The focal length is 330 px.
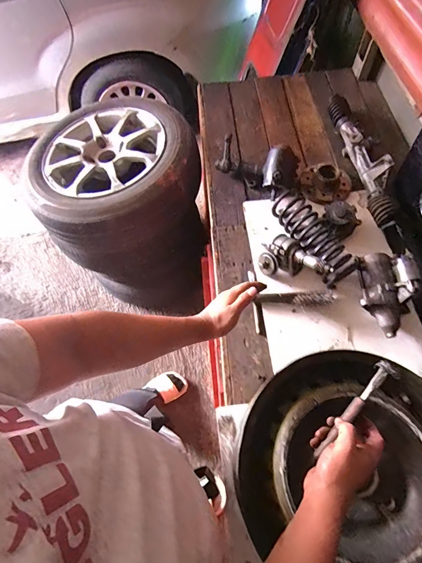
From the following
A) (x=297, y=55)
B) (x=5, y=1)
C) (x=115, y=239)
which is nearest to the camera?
(x=115, y=239)

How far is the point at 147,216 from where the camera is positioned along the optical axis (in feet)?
3.20

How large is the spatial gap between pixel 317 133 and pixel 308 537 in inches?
41.12

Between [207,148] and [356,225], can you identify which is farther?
[207,148]

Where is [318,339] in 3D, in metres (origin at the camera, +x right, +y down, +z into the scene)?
(0.253, 0.135, 0.771)

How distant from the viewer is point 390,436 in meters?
0.53

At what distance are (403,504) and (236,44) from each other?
1.89 meters

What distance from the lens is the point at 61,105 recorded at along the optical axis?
1793 mm

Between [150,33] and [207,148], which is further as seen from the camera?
[150,33]

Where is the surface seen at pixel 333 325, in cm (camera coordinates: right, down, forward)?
(29.0, 10.3, 77.4)

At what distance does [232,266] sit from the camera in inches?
33.57

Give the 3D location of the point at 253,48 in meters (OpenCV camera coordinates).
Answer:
(0.182, -1.004, 1.412)

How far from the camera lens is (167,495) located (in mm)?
318

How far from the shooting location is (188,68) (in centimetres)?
170.6

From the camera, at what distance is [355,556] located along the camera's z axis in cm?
47.8

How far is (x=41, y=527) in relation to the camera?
0.603 feet

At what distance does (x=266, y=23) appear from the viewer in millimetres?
1336

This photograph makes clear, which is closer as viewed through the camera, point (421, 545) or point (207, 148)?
point (421, 545)

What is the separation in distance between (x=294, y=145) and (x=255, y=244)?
392 millimetres

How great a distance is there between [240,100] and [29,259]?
4.007 ft

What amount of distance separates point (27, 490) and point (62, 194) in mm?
943

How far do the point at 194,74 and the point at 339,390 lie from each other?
1770 mm

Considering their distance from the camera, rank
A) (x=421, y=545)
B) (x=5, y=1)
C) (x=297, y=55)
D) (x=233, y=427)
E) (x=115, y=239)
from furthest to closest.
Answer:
(x=5, y=1), (x=297, y=55), (x=115, y=239), (x=233, y=427), (x=421, y=545)
